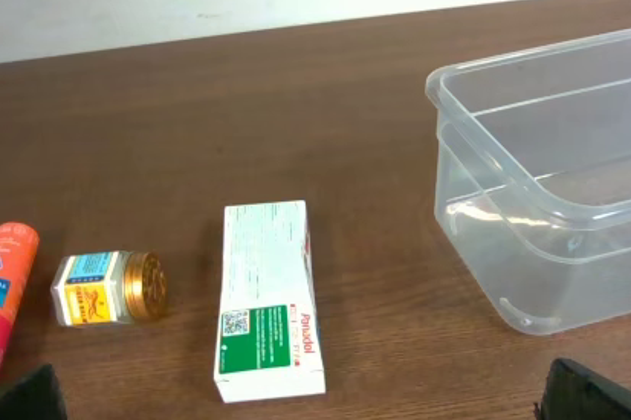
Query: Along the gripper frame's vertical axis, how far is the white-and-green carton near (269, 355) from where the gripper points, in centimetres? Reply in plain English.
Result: Go 9.1 cm down.
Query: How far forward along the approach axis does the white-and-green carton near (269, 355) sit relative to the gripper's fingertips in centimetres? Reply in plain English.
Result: About 11.1 cm along the axis.
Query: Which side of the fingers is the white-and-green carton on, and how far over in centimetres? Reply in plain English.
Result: Looks like 1.8 cm left.
